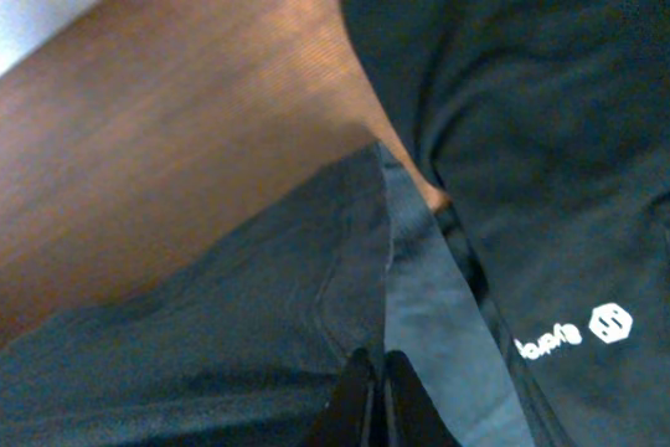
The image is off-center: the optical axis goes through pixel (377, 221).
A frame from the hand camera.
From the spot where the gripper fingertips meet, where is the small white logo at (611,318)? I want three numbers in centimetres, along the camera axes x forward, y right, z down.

(15.6, 14.7, 2.6)

